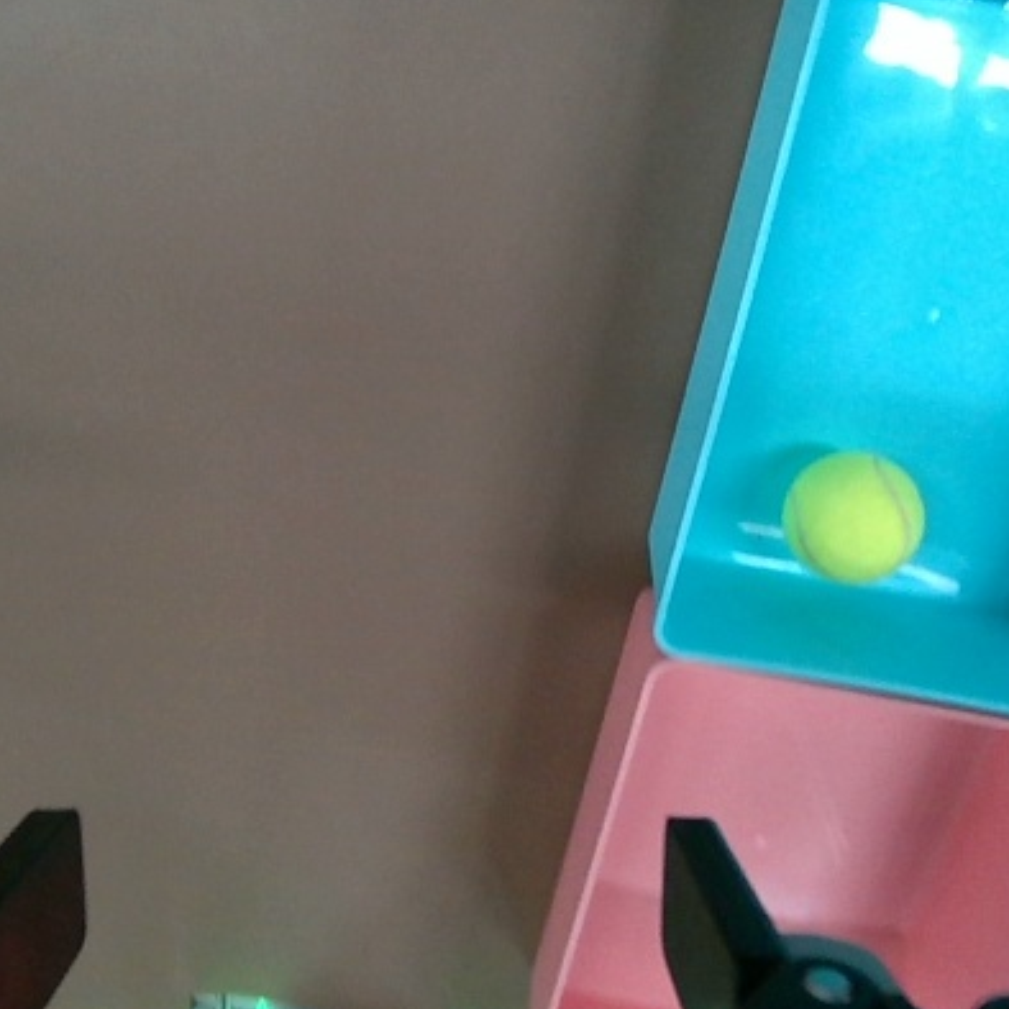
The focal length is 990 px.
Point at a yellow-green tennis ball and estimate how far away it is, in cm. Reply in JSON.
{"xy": [854, 513], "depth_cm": 47.7}
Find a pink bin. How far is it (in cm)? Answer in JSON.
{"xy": [928, 833], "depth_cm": 59.7}
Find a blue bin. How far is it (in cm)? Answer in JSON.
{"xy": [989, 280], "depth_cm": 49.3}
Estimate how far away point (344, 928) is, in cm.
64.9
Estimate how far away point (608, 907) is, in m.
0.63
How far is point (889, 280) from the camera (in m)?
0.50
